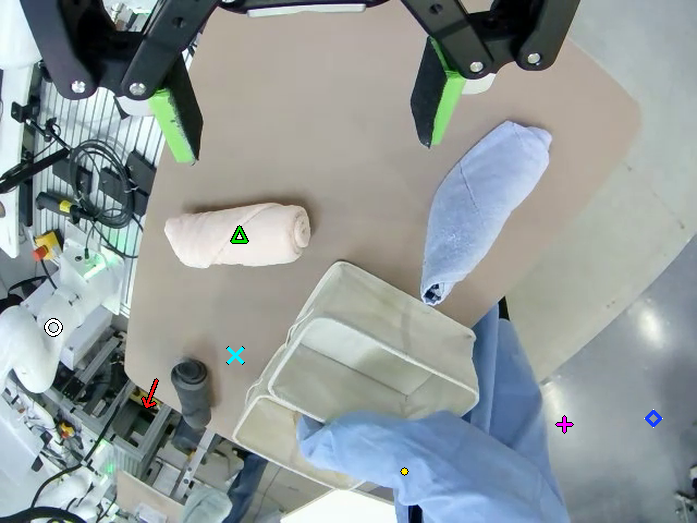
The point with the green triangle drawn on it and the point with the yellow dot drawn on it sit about 40 centimeters from each other.
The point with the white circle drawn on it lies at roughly 76 centimeters from the camera.
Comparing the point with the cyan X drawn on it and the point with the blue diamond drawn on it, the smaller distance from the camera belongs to the point with the cyan X drawn on it.
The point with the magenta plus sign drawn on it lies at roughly 199 centimeters from the camera.
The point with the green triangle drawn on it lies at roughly 55 centimeters from the camera.
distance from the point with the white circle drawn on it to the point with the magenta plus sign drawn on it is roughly 251 centimeters
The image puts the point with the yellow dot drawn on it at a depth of 47 centimeters.
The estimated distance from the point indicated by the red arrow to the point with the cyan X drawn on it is 220 centimeters.
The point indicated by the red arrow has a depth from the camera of 243 centimeters.
